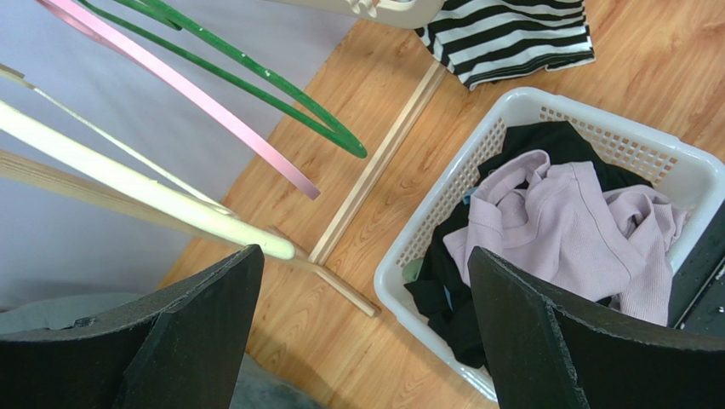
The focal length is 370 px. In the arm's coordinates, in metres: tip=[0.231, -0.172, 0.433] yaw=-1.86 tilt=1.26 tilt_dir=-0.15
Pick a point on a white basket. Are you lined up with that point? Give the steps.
White basket: at (683, 170)
Spot straight below the gripper: (487, 319)
Offset right in the picture ≈ 0.235 m
Offset up in the picture ≈ 0.146 m
Picture right, in the arm's axes = (cos(yaw), sin(yaw)) = (cos(-1.86), sin(-1.86)) = (-0.285, -0.958)
Picture up, in the arm's axes = (-sin(yaw), cos(yaw)) = (0.958, -0.285)
Move = offset right * picture right + offset up * picture up = 0.235 * (-0.285, -0.958) + 0.146 * (0.958, -0.285) = (0.073, -0.267) m
Target = tip + move = (0.231, -0.172) + (0.073, -0.267) = (0.304, -0.439) m
Length of the move = sqrt(0.073^2 + (-0.267)^2) = 0.277 m
Lined up (within 0.02 m)? 0.277 >= 0.02, so no
